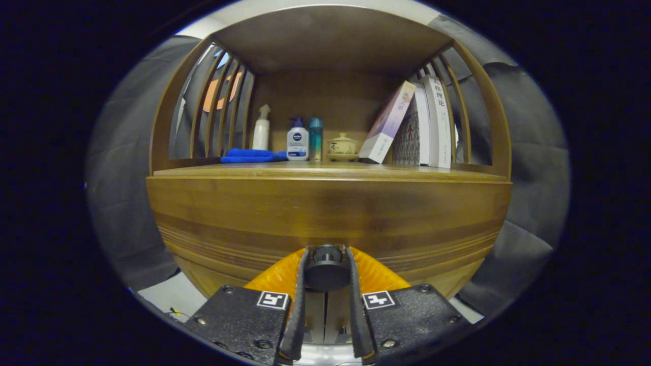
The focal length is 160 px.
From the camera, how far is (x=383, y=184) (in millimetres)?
126

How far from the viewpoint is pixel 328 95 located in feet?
1.718

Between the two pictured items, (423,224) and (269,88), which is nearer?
(423,224)

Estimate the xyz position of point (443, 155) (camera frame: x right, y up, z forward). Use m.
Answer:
(0.261, 0.078, 0.303)

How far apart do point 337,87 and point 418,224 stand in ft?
1.983

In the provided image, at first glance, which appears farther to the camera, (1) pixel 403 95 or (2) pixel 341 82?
(2) pixel 341 82

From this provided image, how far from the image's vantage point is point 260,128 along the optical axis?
0.467m

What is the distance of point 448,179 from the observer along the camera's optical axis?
5.03 inches

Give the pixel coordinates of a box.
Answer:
(387, 123)

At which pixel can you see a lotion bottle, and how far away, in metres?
(297, 139), 0.474 metres

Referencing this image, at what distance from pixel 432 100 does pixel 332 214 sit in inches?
15.73

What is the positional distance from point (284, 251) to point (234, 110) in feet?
1.651

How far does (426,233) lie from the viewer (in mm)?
136

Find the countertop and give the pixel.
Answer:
(325, 170)

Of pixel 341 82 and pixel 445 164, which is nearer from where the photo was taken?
pixel 445 164

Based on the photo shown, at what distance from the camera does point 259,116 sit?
513mm

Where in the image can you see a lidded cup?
(342, 145)

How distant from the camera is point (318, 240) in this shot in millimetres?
135

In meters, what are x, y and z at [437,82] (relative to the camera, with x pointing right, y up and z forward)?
(0.280, 0.309, 0.266)

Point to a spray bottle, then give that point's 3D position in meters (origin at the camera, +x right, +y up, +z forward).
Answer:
(261, 133), at (-0.221, 0.191, 0.471)

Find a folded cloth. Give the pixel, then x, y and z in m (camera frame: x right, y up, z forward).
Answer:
(250, 155), at (-0.201, 0.085, 0.372)

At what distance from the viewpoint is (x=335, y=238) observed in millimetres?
135

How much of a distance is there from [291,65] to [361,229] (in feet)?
1.889
